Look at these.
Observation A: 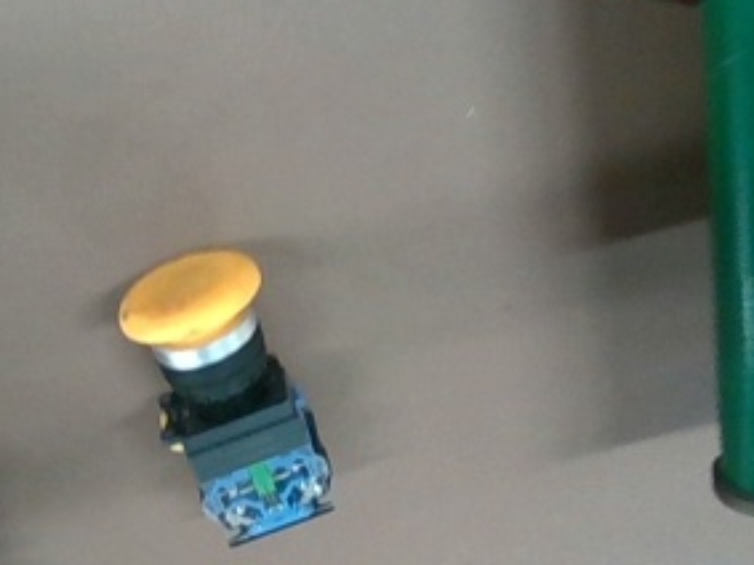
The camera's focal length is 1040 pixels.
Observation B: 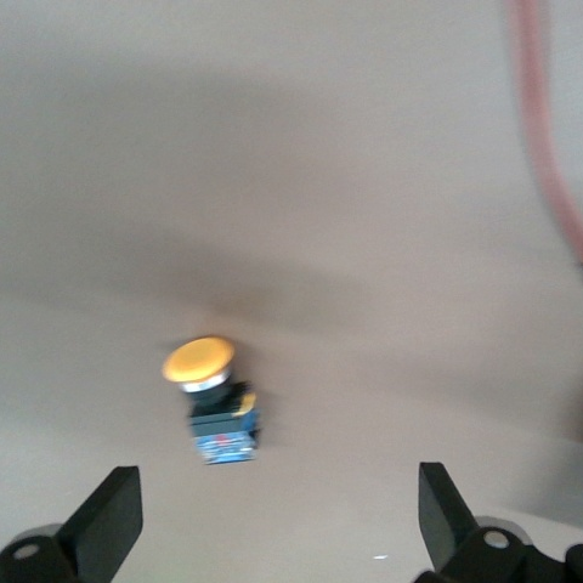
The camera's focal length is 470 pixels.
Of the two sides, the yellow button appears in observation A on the left.
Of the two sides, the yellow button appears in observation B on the left.
